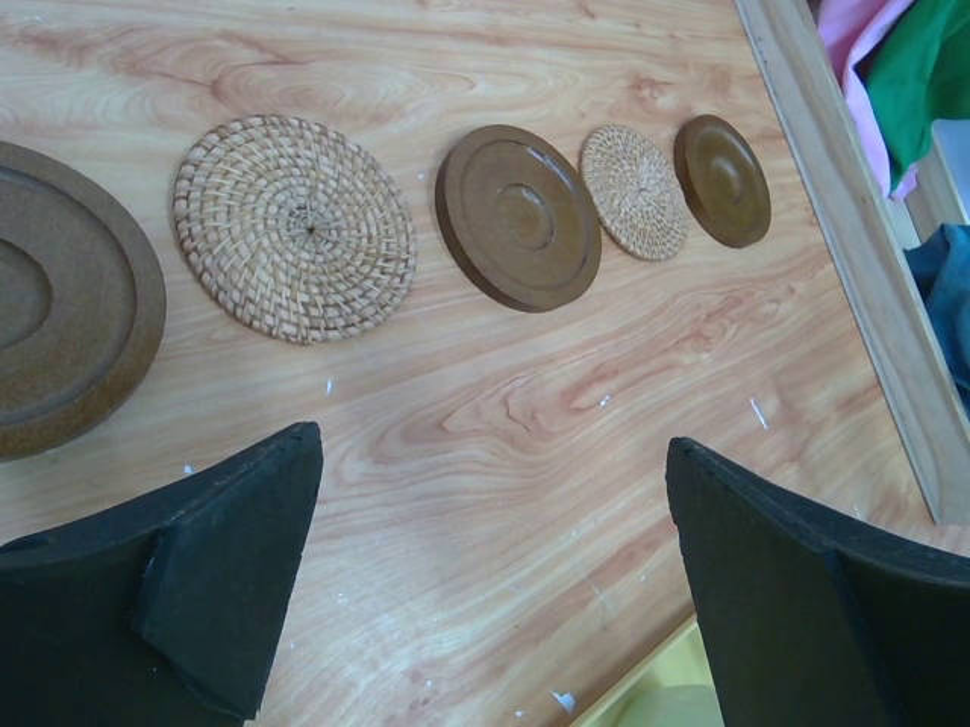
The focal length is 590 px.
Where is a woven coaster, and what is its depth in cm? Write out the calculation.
Location: (294, 227)
Edge pixels: (211, 130), (375, 324)
Size in the image = √((375 - 211)² + (324 - 130)²) = 254 px
Physical size ≈ 10.7 cm
Depth = focal length · physical size / size in the image = 590 · 10.7 / 254 = 24.9 cm
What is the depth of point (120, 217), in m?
0.215
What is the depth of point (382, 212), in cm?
28.6
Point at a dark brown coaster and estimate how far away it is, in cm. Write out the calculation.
Location: (719, 170)
Edge pixels: (691, 120), (752, 242)
Size in the image = √((752 - 691)² + (242 - 120)²) = 136 px
Physical size ≈ 10.7 cm
Depth = focal length · physical size / size in the image = 590 · 10.7 / 136 = 46.4 cm
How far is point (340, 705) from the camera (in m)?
0.230
